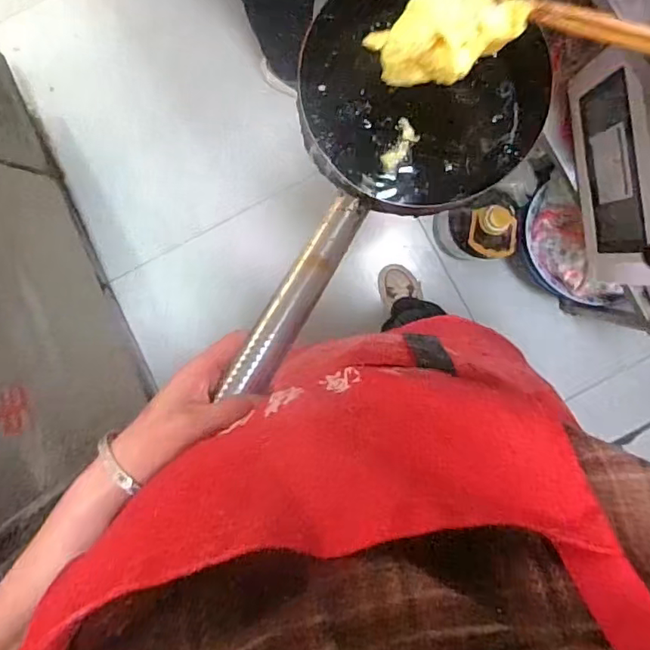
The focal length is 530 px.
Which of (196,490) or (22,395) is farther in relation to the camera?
(22,395)

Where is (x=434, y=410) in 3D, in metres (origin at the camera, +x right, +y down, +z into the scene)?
(0.056, 0.038, 0.286)

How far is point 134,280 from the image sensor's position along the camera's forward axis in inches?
56.84

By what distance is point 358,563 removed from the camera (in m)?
0.216

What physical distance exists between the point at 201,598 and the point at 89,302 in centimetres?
109.7

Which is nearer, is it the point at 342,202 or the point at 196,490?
the point at 196,490

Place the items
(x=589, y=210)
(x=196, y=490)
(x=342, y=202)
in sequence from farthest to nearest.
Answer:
(x=589, y=210) > (x=342, y=202) > (x=196, y=490)

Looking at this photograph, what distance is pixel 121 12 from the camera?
4.591 feet

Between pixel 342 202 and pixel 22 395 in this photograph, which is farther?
pixel 22 395

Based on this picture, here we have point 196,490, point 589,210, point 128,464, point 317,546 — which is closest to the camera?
point 317,546

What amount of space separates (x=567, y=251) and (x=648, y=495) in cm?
94.6

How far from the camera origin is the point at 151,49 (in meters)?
1.418

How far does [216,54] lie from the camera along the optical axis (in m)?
1.365

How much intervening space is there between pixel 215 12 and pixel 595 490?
1.520m

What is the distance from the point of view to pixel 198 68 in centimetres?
138.2

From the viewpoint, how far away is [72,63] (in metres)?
1.423

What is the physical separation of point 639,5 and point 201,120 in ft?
3.713

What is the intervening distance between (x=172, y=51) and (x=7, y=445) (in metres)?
1.106

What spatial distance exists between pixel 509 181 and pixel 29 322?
961 millimetres

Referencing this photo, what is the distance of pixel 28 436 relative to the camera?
2.904 feet

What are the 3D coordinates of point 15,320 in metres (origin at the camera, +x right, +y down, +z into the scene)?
(-0.536, -0.021, 0.954)

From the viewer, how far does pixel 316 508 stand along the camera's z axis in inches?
9.34

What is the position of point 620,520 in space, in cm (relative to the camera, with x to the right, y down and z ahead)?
(11.9, 7.4, 23.5)
